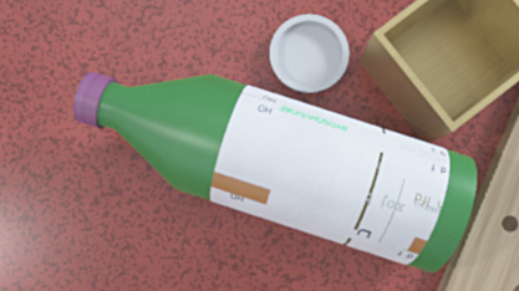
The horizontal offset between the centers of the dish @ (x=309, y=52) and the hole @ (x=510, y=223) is 16.3 centimetres.
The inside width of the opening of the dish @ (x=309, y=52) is 4.2 centimetres.
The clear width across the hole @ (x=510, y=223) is 1.0 centimetres.
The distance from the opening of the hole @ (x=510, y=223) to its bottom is 0.7 centimetres.
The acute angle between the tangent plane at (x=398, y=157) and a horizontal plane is 29 deg.
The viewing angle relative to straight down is 9 deg.
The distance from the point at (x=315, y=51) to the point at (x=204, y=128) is 11.1 centimetres.
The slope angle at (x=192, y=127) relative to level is 4 deg.
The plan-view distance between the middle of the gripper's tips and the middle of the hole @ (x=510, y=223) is 15.6 centimetres.
